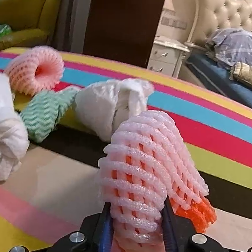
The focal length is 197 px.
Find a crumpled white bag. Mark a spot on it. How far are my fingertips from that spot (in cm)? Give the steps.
Where the fingertips would meet: pixel (139, 207), depth ≈ 12.9 cm
Crumpled white bag: pixel (110, 105), depth ≈ 18.3 cm
Ahead = object depth - fingertip depth = 18.3 - 12.9 = 5.4 cm
Right of the fingertips ≈ -2.7 cm
Down from the fingertips ≈ -8.3 cm
Distance = √(ahead² + right² + down²) = √(5.4² + (-2.7)² + (-8.3)²) = 10.3 cm
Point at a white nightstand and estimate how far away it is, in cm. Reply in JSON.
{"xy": [167, 54], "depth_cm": 148.0}
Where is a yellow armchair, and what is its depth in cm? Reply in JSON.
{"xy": [15, 16], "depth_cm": 101.0}
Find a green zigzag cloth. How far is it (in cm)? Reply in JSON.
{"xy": [43, 115], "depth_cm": 17.5}
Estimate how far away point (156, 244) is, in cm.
9.7
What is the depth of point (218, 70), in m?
1.308
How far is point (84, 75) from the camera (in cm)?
33.7
